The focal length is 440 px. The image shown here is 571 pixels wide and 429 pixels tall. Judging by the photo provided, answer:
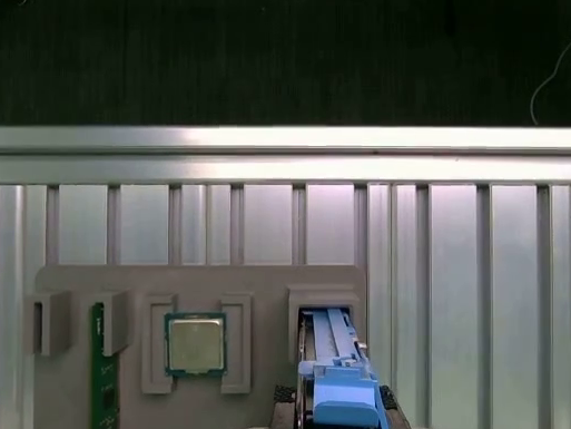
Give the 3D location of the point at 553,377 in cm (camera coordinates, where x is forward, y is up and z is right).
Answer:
(27.4, -10.6, 17.4)

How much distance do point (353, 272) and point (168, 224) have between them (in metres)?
0.121

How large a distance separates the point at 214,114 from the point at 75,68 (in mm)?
367

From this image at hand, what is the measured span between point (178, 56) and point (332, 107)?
40.4 cm

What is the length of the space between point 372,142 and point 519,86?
39.96 inches

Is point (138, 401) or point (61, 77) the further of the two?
point (61, 77)

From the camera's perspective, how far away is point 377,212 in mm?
281

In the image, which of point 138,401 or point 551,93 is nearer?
point 138,401

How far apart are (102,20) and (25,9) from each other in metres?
0.198

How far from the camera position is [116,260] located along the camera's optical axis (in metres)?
0.285

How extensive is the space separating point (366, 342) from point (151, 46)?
1.047 m

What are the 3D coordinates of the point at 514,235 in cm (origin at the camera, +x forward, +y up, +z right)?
(27.7, -1.4, 14.9)

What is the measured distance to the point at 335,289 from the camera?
10.40 inches

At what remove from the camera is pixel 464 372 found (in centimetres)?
27.7

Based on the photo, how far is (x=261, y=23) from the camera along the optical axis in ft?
3.632

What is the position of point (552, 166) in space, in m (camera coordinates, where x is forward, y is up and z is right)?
(0.277, 0.031, 0.174)

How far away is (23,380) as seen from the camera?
286 millimetres

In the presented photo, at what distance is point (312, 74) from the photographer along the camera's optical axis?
1.100 metres

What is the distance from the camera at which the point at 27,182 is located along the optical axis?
28.9cm

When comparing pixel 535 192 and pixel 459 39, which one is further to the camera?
pixel 459 39

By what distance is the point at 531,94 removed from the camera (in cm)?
108.9
